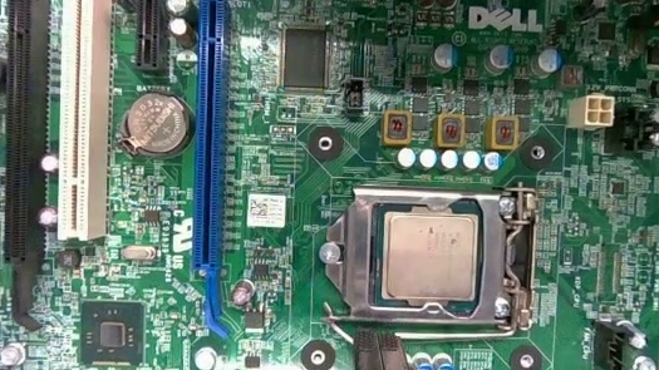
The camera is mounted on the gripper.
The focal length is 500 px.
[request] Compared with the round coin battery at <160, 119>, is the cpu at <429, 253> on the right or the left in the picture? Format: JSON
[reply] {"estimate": "right"}
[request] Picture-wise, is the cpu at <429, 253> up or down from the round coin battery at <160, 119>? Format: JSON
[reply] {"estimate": "down"}
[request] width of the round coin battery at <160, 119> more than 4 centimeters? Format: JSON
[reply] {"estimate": false}
